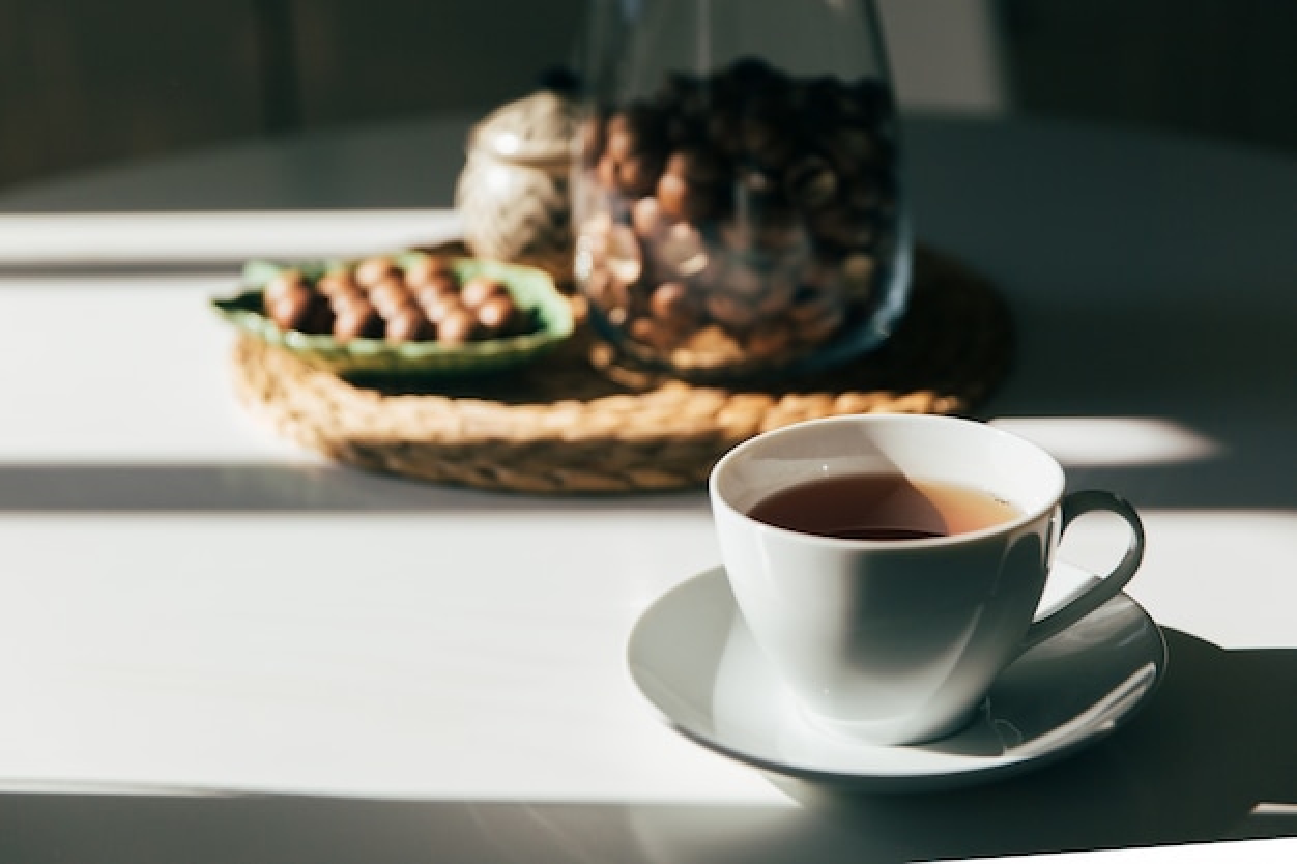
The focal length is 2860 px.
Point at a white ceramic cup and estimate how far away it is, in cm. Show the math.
Position in the image: (904, 589)
Edges: (730, 577), (1136, 564)
Span in pixels = √((1136 − 730)² + (577 − 564)²) = 406 px
Physical span ≈ 12.0 cm
Depth = focal length × physical span / span in pixels = 2860 × 12.0 / 406 = 84.5 cm
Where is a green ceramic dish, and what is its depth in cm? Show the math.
Position in the image: (411, 353)
Edges: (216, 311), (572, 328)
Span in pixels = √((572 − 216)² + (328 − 311)²) = 356 px
Physical span ≈ 14.2 cm
Depth = focal length × physical span / span in pixels = 2860 × 14.2 / 356 = 114.1 cm
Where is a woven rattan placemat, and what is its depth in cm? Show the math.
Position in the image: (614, 417)
Edges: (253, 411), (1005, 361)
Span in pixels = √((1005 − 253)² + (411 − 361)²) = 754 px
Physical span ≈ 29.3 cm
Depth = focal length × physical span / span in pixels = 2860 × 29.3 / 754 = 111.1 cm
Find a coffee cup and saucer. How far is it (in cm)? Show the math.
Position in the image: (898, 610)
Edges: (641, 618), (1142, 610)
Span in pixels = √((1142 − 641)² + (618 − 610)²) = 501 px
Physical span ≈ 15.1 cm
Depth = focal length × physical span / span in pixels = 2860 × 15.1 / 501 = 86.2 cm
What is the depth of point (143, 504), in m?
1.06
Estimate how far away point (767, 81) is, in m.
1.13
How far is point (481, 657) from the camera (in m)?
0.93
